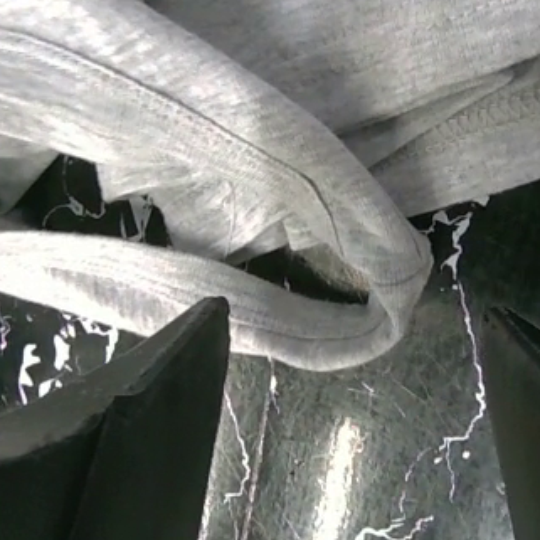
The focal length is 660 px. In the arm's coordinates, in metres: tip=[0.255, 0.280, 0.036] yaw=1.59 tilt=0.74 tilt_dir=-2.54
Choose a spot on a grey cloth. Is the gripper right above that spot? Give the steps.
Grey cloth: pixel (305, 34)
Where the gripper would land: (371, 303)
Offset right in the image ≈ -0.014 m
Offset up in the image ≈ 0.062 m
Image right, in the arm's axes = (cos(yaw), sin(yaw)) = (cos(1.59), sin(1.59)) = (-0.019, 1.000)
Image up, in the arm's axes = (-sin(yaw), cos(yaw)) = (-1.000, -0.019)
Move = offset right · image right + offset up · image up = -0.014 · (-0.019, 1.000) + 0.062 · (-1.000, -0.019) = (-0.062, -0.015) m
Goal = tip + move = (0.255, 0.280) + (-0.062, -0.015) = (0.193, 0.265) m
Length of the move = √((-0.062)² + (-0.015)²) = 0.064 m
Lined up (within 0.02 m)? 0.064 ≥ 0.02, so no
